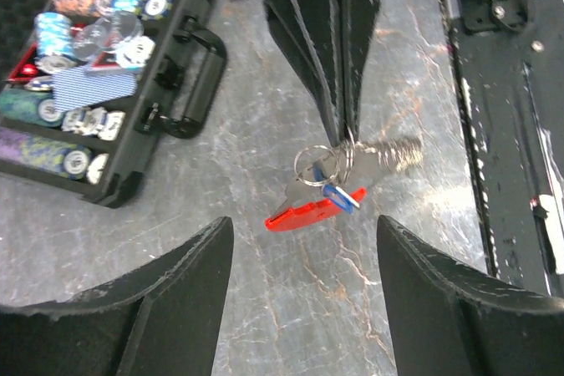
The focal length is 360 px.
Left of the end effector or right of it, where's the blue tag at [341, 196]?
right
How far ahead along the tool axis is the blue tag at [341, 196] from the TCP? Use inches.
1.3
